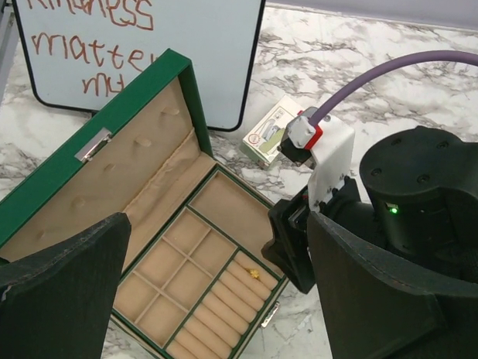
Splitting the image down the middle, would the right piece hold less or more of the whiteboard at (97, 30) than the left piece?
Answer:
less
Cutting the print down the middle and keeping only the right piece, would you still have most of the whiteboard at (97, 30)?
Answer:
no
